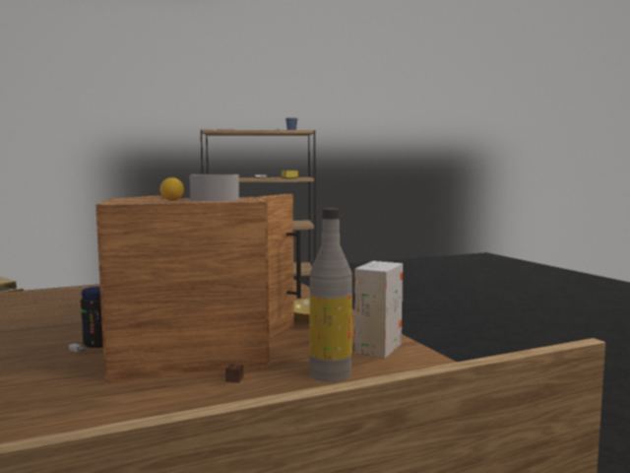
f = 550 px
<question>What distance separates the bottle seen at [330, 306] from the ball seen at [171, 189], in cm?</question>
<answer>about 35.7 cm</answer>
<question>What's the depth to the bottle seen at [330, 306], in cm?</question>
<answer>about 95.0 cm</answer>
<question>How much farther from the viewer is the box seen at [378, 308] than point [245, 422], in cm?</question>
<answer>about 51.2 cm</answer>
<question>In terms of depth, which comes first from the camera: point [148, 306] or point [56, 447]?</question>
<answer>point [56, 447]</answer>
